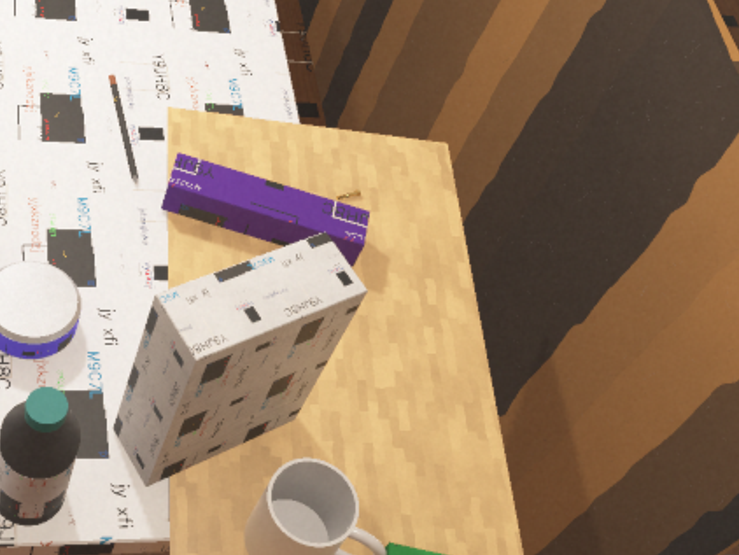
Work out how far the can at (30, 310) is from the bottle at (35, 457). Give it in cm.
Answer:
19.0
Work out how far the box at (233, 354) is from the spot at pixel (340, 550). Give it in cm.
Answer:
22.3
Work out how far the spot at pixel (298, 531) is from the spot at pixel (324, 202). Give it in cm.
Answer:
33.1
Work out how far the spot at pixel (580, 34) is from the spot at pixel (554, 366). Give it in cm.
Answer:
39.8
